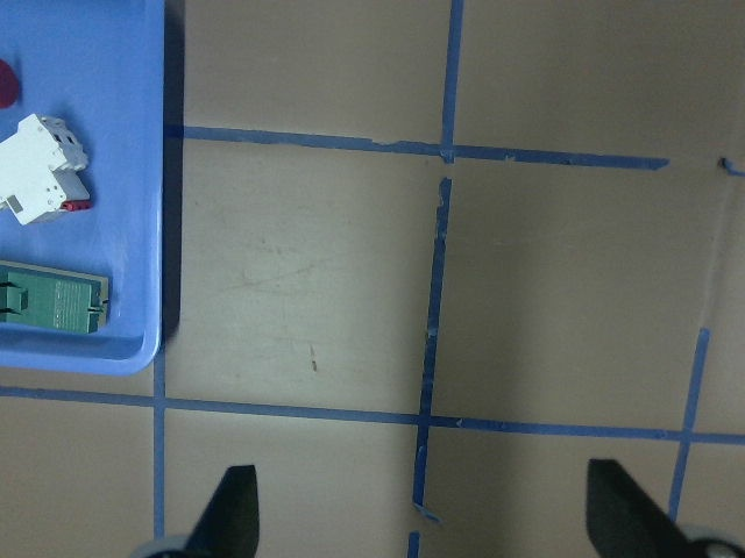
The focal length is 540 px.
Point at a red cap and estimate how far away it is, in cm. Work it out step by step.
Position in the image: (6, 81)
Edge pixels: (10, 66), (10, 106)
Size in pixels = 106 − 66 = 40 px
Real size ≈ 3.3 cm
Distance = focal length × real size ÷ size in pixels = 540 × 3.3 ÷ 40 = 44.5 cm
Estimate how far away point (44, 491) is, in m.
0.497
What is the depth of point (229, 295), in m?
0.469
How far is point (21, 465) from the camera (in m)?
0.493
